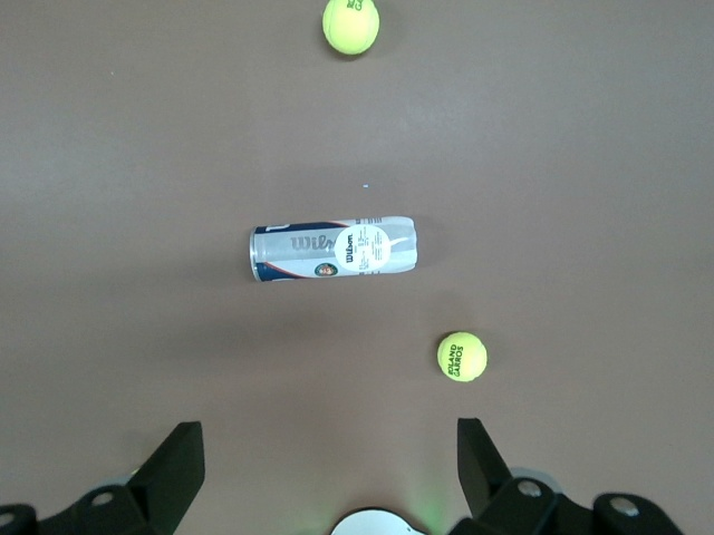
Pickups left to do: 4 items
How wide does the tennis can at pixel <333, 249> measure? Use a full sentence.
Measured across, the tennis can at pixel <333, 249> comes to 7.2 centimetres.
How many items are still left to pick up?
There are 4 items left to pick up.
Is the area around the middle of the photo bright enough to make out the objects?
Yes, the lighting is bright enough to see the objects clearly.
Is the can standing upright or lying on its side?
The can is lying on its side.
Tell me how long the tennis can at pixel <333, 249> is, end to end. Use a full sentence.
In the real world, the longest dimension of the tennis can at pixel <333, 249> is about 21.2 centimetres.
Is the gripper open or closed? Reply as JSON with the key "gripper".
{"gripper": "open"}
